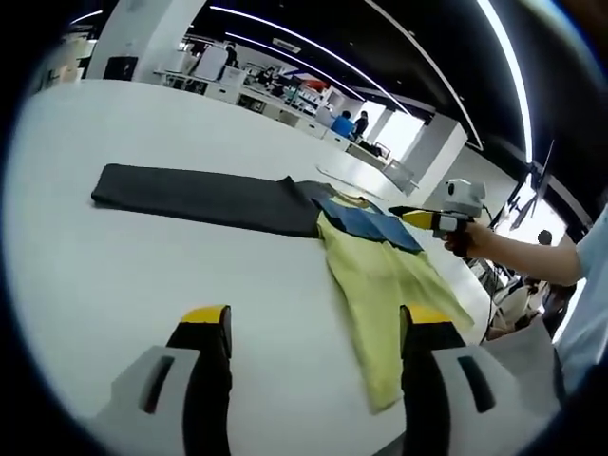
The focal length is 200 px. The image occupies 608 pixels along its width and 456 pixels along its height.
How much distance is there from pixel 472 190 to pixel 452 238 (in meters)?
0.101

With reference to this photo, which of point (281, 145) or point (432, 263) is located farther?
point (281, 145)

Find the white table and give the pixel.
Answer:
(143, 276)

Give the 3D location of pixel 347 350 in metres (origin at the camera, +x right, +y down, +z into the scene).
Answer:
(0.032, 0.121, 0.161)

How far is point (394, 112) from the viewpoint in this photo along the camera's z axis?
5311 mm

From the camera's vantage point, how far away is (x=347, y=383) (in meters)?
0.130

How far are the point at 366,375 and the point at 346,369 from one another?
24 mm

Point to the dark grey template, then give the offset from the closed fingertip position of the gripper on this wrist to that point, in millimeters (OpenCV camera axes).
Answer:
[199,190], offset (-148, -93, 108)

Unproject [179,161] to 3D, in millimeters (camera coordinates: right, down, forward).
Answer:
(-213, -96, 255)

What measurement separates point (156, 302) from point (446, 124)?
5.086 metres

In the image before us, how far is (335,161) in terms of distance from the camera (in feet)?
2.593

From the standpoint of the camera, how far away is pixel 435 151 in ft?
11.878

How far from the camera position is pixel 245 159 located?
1.256 feet

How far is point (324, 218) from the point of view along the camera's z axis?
33.1 centimetres

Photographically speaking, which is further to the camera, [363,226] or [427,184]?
[427,184]

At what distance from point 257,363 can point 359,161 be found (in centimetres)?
117.5

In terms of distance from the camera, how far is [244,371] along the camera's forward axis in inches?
4.15

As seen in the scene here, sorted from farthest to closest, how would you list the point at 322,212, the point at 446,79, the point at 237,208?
the point at 446,79 > the point at 322,212 > the point at 237,208

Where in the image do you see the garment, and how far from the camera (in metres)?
(380, 276), 0.278 metres

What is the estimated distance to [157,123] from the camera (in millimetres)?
315
